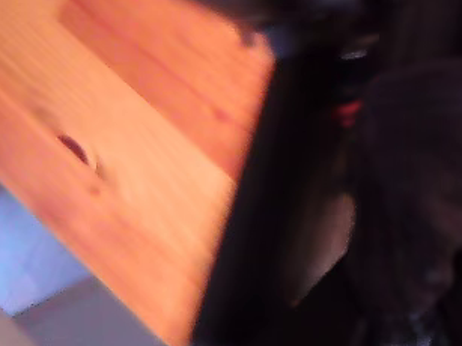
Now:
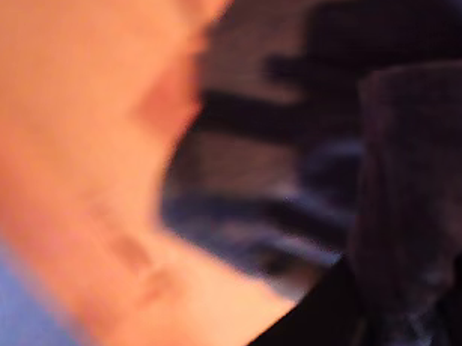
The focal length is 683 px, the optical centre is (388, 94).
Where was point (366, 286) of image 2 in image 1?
on the gripper
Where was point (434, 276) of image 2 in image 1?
on the gripper
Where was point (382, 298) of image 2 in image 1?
on the gripper
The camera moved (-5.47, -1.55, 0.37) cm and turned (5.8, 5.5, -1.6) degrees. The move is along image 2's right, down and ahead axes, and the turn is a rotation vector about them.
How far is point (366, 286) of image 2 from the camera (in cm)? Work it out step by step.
In image 1: it moves with the camera, so can't triangulate
Estimated depth ≈ 10.0 cm
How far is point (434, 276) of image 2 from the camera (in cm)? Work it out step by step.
In image 1: it moves with the camera, so can't triangulate
Estimated depth ≈ 10.2 cm
